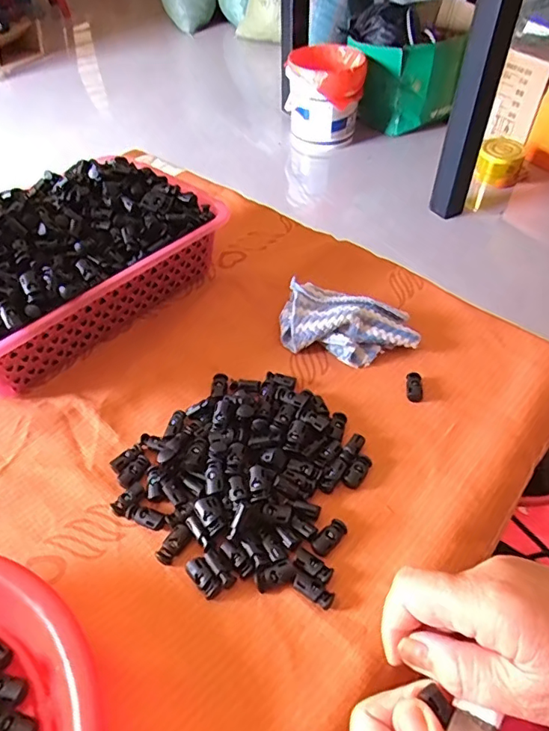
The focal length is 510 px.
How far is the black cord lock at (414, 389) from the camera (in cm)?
45.5
